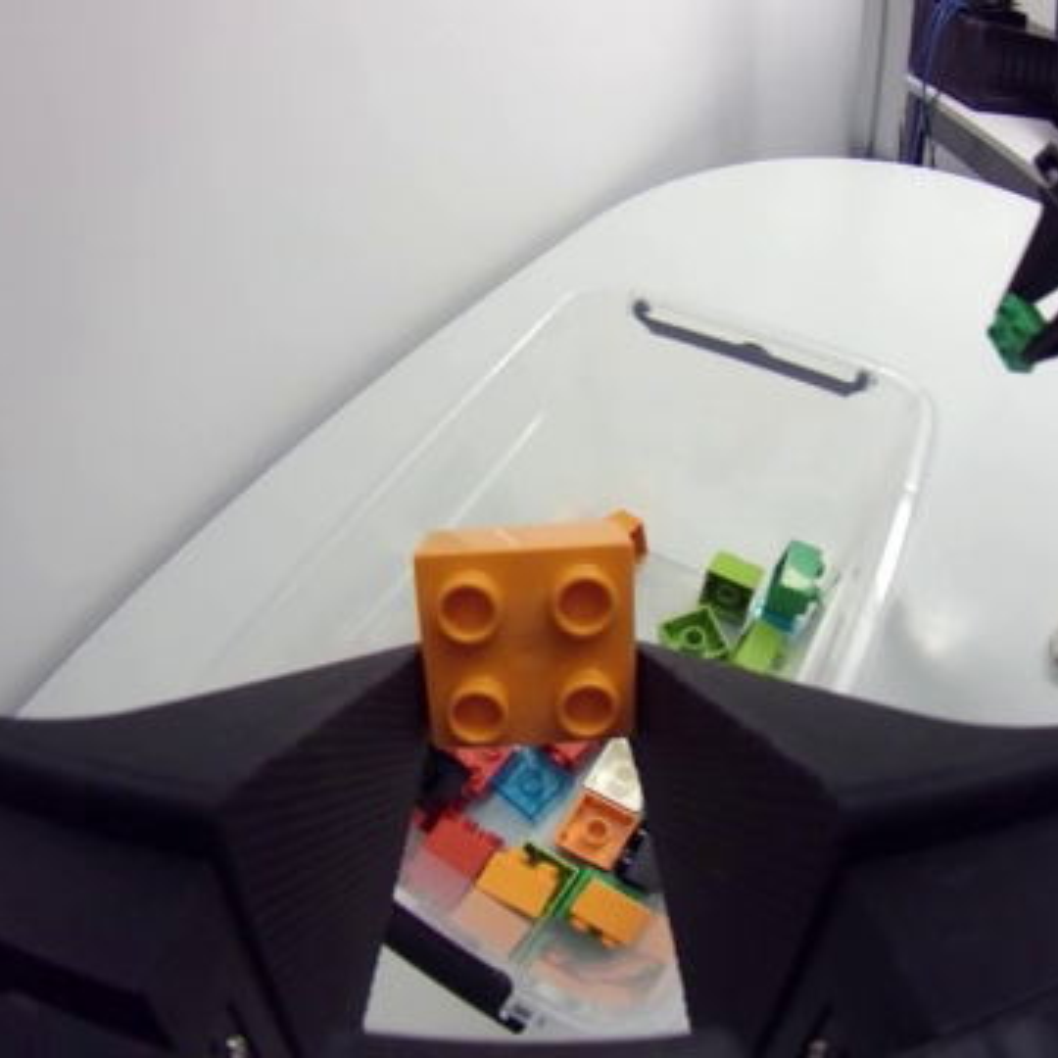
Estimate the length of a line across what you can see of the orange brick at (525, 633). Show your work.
Actual span ≈ 3.3 cm
Edge pixels: (421, 641), (632, 625)
Span in pixels = √((632 − 421)² + (641 − 625)²) = 212 px
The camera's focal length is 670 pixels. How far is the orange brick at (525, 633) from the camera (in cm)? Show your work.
Depth = focal length × actual span ÷ span in pixels = 670 × 3.3 ÷ 212 = 10.4 cm
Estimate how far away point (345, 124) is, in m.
0.45
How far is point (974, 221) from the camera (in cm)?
66.5
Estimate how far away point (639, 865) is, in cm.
27.0
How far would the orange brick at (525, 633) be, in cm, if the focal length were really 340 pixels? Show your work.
Depth = focal length × actual span ÷ span in pixels = 340 × 3.3 ÷ 212 = 5.3 cm
